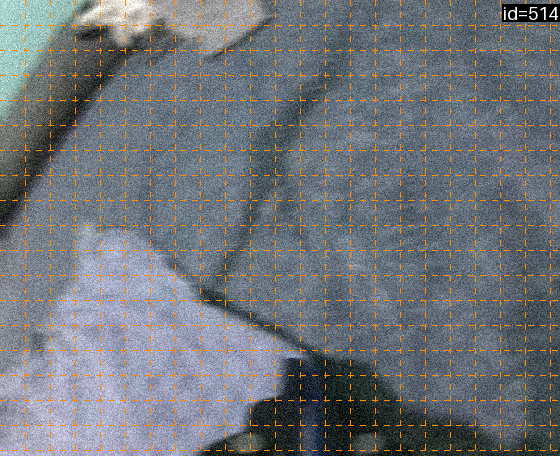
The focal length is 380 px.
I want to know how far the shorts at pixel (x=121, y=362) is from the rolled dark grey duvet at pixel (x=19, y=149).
~814 mm.

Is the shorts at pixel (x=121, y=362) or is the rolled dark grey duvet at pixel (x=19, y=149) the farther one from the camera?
The rolled dark grey duvet.

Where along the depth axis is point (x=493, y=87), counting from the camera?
~142 mm.

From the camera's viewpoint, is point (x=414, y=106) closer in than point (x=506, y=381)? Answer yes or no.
No.

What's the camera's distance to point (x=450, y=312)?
~117 mm.

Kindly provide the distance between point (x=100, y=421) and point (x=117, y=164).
~300 mm.

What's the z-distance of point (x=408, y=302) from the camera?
~128 mm.

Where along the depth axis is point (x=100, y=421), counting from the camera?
~195 mm.

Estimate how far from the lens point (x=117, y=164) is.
~410 mm.

